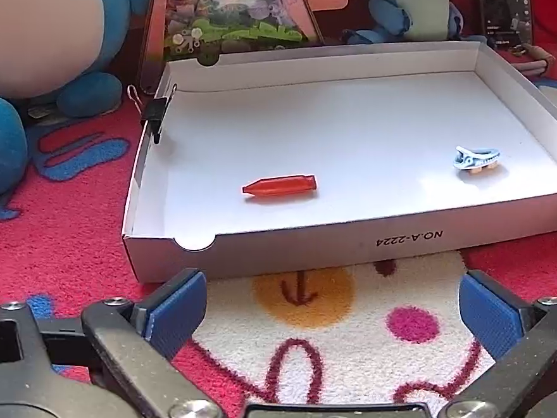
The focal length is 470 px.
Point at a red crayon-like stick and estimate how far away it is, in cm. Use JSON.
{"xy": [280, 186], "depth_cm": 29.2}
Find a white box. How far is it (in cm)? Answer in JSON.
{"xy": [375, 120], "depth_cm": 37.5}
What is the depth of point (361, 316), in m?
0.226
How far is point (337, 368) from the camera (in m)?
0.201
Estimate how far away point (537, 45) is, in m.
0.540
